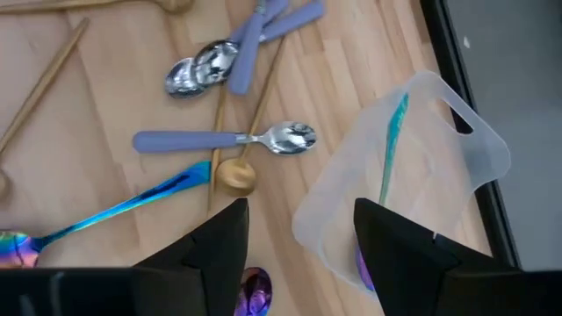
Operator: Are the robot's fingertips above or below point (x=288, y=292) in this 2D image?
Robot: Above
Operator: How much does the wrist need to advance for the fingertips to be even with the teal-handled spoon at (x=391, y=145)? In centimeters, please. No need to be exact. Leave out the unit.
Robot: 22
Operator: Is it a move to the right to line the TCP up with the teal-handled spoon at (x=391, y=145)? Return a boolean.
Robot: True
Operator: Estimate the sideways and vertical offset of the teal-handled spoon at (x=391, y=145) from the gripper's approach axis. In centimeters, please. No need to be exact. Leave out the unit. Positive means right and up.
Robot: 12, -5
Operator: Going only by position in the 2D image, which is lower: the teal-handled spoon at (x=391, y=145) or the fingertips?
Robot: The fingertips
